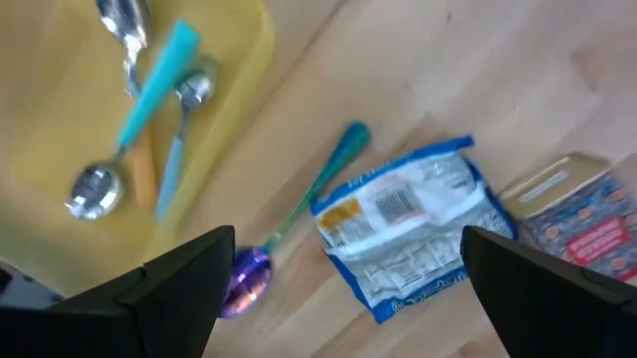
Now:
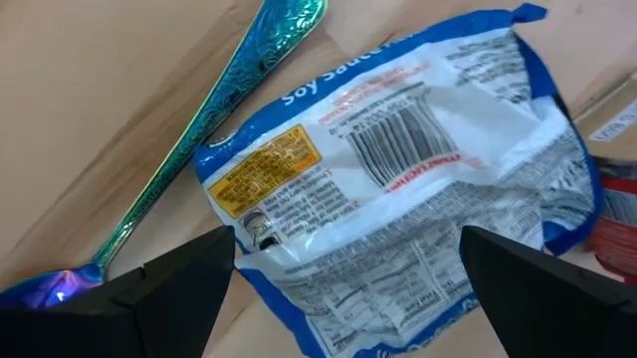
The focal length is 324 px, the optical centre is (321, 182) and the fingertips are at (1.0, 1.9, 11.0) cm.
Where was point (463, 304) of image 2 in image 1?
[437, 283]
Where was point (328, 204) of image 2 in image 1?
[366, 229]
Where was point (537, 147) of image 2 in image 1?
[465, 209]
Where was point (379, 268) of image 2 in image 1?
[389, 259]
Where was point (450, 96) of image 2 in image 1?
[421, 185]
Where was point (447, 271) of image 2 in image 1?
[426, 264]
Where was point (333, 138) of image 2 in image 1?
[368, 202]
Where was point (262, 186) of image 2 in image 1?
[338, 220]
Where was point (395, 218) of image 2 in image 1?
[395, 238]
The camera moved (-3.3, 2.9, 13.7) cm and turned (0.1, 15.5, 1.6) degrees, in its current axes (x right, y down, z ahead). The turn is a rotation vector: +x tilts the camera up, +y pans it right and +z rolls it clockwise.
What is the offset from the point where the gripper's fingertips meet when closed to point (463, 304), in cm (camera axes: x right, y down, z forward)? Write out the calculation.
Same point in image 1: (437, 283)
Lens distortion: small
With the camera's turn undone = (437, 283) rotated by (-0.1, -15.5, -1.6) degrees = (347, 276)
Parallax in x = 347 − 463 = -116 px
Pixels from centre = 347 − 321 = 26 px
Depth = (focal length × move right − pixels from centre × move ahead) / parallax = (324 × (-3.3) − 26 × 13.7) / (-116) = (-1069.2 − 356.2) / (-116) = -1425.4 / (-116) = 12.3 cm
Right of the camera = (x − centre x) × depth / focal length = (463 − 321) × 12.3 / 324 = 5.4 cm
Down from the camera = (y − centre y) × depth / focal length = (304 − 182) × 12.3 / 324 = 4.6 cm
Offset = (right, down, depth) − fingertips = (5.4, 4.6, 12.3) − (1.0, 1.9, 11.0) = (4.4, 2.7, 1.3) cm
Would closing now pinch that exact spot? no
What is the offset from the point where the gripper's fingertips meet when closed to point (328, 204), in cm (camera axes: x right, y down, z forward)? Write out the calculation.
Same point in image 1: (366, 229)
Lens distortion: small
With the camera's turn undone = (366, 229) rotated by (-0.1, -15.5, -1.6) degrees = (279, 229)
Parallax in x = 279 − 328 = -49 px
Pixels from centre = 279 − 321 = -42 px
Depth = (focal length × move right − pixels from centre × move ahead) / parallax = (324 × (-3.3) − (-42) × 13.7) / (-49) = (-1069.2 − (-575.4)) / (-49) = -493.8 / (-49) = 10.1 cm
Right of the camera = (x − centre x) × depth / focal length = (328 − 321) × 10.1 / 324 = 0.2 cm
Down from the camera = (y − centre y) × depth / focal length = (204 − 182) × 10.1 / 324 = 0.7 cm
Offset = (right, down, depth) − fingertips = (0.2, 0.7, 10.1) − (1.0, 1.9, 11.0) = (-0.8, -1.2, -0.9) cm
Would closing now pinch that exact spot? maybe
